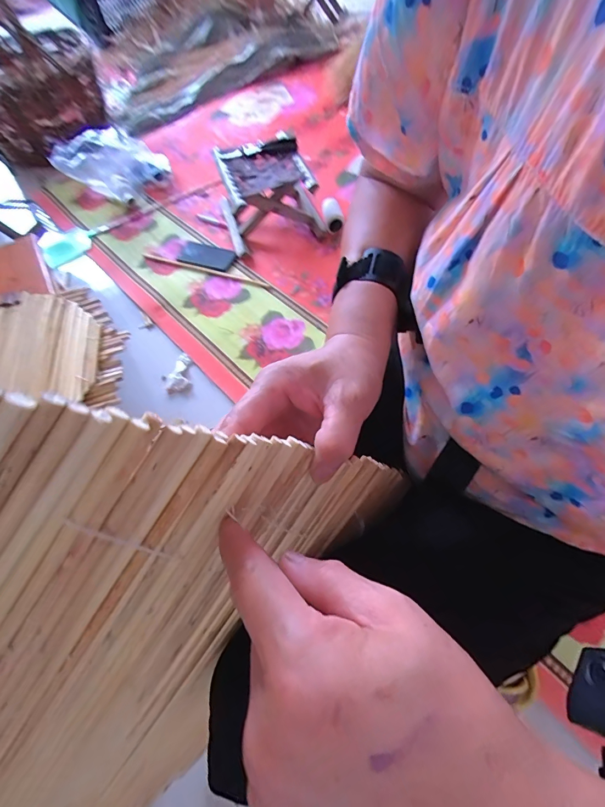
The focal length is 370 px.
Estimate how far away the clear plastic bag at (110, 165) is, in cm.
113.1
